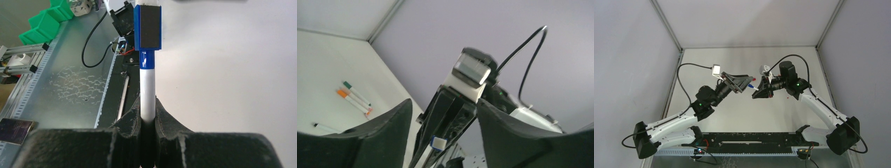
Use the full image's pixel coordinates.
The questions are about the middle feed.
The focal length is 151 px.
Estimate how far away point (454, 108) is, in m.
0.22
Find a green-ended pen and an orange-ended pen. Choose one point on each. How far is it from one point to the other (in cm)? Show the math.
Green-ended pen: at (355, 93), depth ≈ 53.5 cm
Orange-ended pen: at (353, 102), depth ≈ 50.2 cm
Difference in the image plane ≈ 3.0 cm
Depth difference = 53.5 - 50.2 = 3.3 cm
Straight-line distance = sqrt(difference in the image plane^2 + depth difference^2) = sqrt(3.0^2 + 3.3^2) = 4.5 cm
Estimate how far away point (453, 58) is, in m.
0.76
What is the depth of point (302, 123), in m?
0.36
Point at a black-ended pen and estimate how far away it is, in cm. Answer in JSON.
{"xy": [326, 128], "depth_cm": 39.3}
